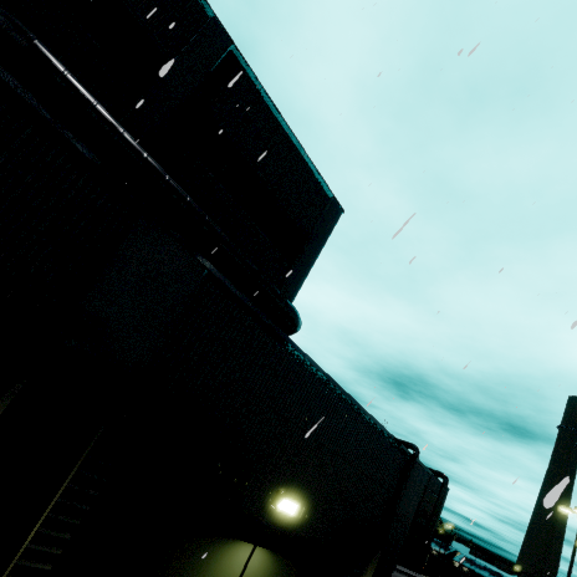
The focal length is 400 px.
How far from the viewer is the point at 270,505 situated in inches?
239

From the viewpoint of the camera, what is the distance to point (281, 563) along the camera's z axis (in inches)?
254

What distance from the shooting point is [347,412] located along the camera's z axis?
292 inches

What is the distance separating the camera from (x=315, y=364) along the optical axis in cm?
637

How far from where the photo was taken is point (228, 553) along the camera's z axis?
567cm

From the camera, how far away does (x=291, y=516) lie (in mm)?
6418

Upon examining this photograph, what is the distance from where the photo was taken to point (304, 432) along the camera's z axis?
260 inches

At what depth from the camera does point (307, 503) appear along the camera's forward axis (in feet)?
22.0

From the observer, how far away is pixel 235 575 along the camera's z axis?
577 centimetres
